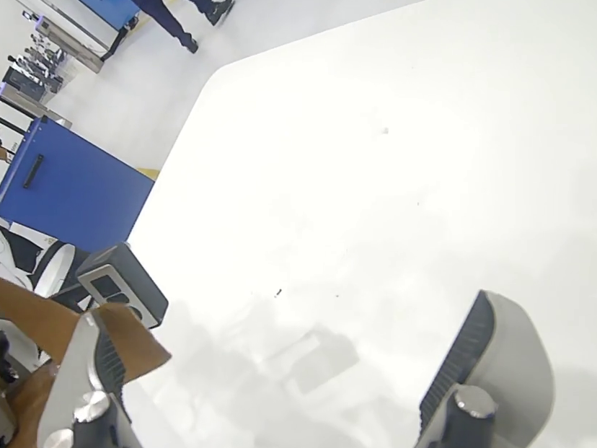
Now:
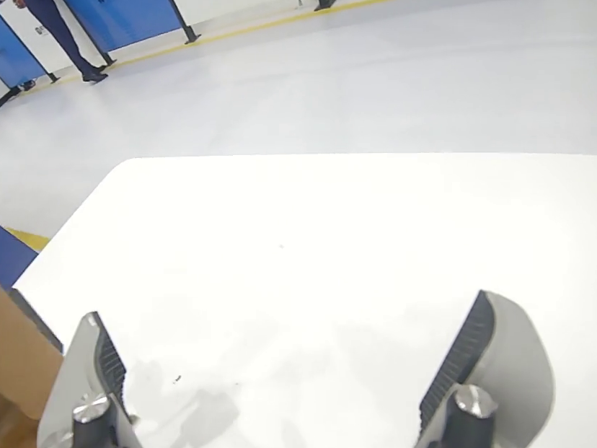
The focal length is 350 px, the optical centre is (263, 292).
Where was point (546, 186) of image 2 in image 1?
out of view
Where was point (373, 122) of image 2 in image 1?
out of view
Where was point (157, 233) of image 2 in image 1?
[256, 147]
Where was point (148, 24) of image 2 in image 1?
out of view
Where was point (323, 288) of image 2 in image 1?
[453, 181]
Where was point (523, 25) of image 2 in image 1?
out of view
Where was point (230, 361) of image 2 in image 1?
[337, 279]
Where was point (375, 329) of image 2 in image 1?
[528, 229]
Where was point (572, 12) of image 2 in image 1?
out of view
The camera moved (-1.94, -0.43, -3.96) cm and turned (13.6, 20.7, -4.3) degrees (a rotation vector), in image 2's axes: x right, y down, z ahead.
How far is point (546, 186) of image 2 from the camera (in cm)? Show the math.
Same point in image 1: out of view, so can't triangulate
Depth ≈ 36.5 cm
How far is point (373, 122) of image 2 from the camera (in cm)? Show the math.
Same point in image 1: out of view, so can't triangulate
Depth ≈ 164.8 cm
